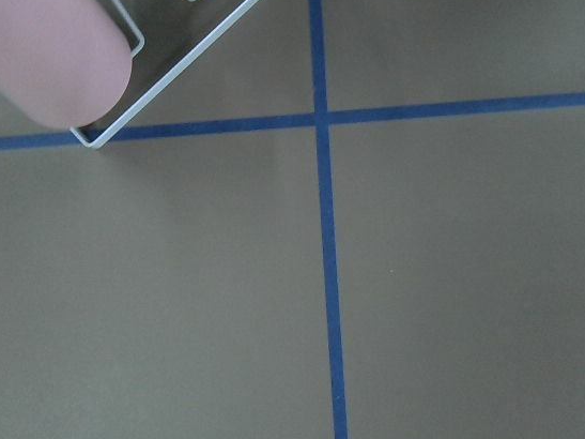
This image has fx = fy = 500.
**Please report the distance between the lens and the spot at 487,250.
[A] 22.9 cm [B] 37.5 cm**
B

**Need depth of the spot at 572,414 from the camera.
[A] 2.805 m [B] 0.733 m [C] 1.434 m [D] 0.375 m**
D

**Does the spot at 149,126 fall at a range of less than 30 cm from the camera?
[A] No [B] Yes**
A

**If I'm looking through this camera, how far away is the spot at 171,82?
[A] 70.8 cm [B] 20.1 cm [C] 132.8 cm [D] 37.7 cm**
D

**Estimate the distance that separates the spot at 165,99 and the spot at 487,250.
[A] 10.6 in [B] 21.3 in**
A

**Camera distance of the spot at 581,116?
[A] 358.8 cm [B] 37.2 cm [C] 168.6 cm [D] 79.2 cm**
B

